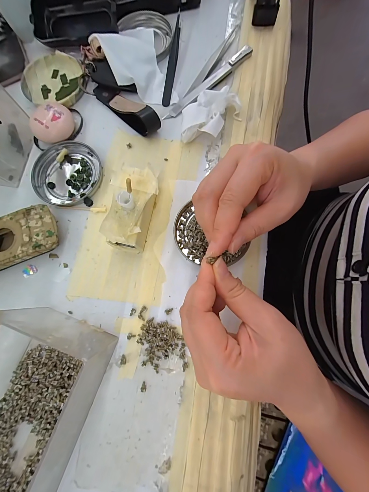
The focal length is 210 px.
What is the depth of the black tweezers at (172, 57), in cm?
26.8
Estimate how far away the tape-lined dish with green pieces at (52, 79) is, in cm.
27.1
